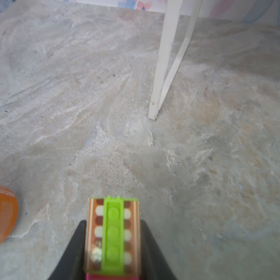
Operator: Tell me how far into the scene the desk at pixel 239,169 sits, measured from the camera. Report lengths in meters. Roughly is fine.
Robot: 0.22
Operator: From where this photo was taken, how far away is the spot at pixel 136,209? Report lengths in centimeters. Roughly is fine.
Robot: 8
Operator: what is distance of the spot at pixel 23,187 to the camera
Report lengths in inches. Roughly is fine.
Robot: 7
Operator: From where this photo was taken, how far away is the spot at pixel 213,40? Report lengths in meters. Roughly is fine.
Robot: 0.35
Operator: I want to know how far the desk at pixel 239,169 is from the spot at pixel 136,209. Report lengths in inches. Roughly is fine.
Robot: 8
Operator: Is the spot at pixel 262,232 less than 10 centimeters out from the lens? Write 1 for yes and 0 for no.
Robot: 0
